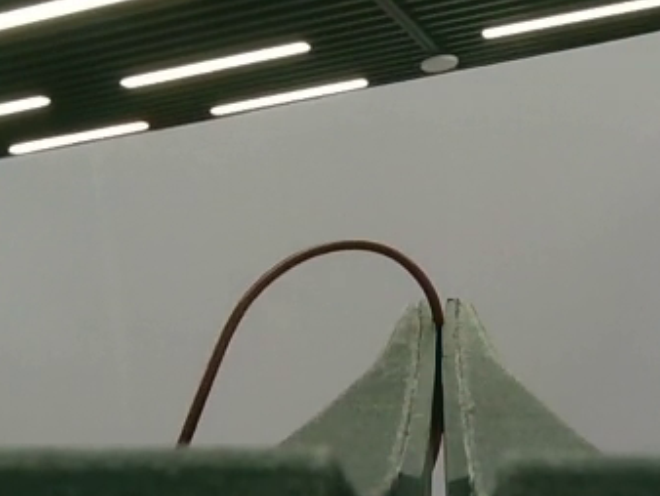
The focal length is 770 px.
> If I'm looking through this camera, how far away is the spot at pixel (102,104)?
4.577m
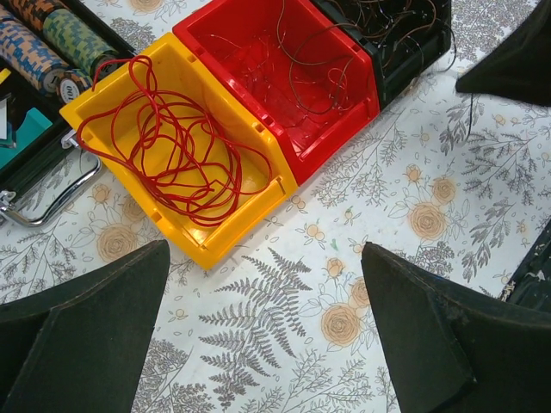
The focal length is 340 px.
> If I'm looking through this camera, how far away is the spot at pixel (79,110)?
0.279m
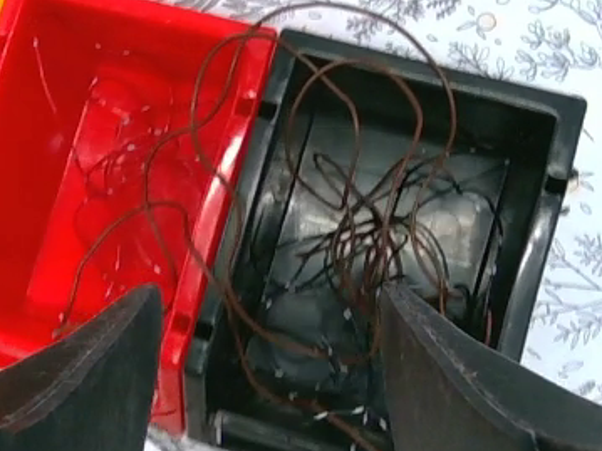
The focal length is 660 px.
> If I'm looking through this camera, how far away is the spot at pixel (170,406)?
0.280m
